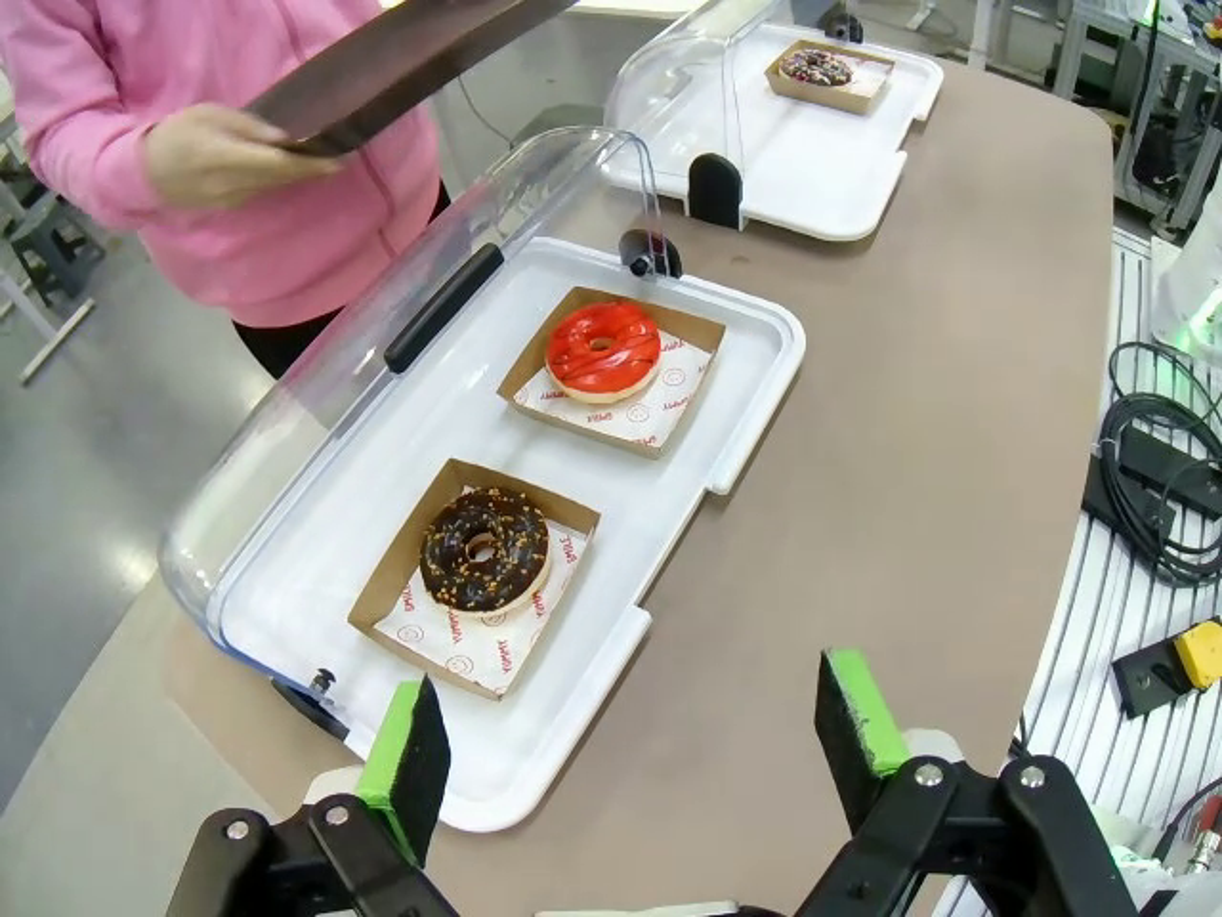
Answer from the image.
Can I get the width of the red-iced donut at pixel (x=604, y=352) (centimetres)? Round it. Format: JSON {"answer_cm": 9}
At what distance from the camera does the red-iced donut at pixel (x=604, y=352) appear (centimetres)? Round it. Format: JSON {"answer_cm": 53}
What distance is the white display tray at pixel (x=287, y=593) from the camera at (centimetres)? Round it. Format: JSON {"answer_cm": 50}
